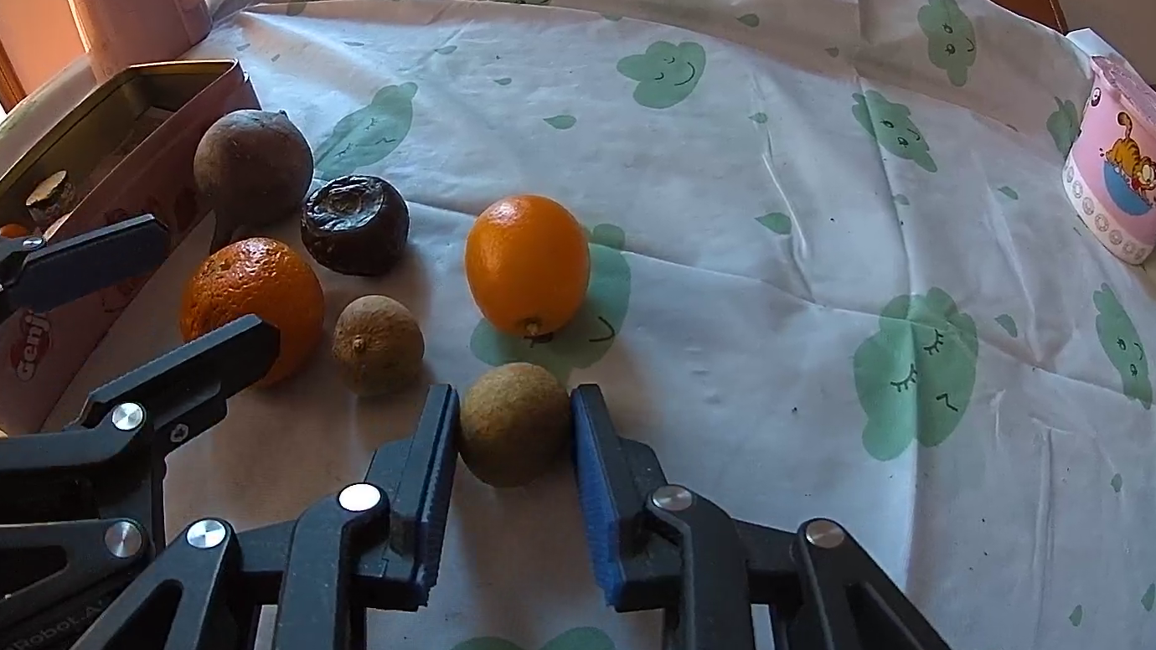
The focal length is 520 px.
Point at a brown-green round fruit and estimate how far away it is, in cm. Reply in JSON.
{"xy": [514, 412], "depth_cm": 10.6}
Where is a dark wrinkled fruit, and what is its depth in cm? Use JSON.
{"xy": [357, 219], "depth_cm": 15.9}
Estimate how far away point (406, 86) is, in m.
0.25
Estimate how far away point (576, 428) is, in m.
0.11
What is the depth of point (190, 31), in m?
0.38
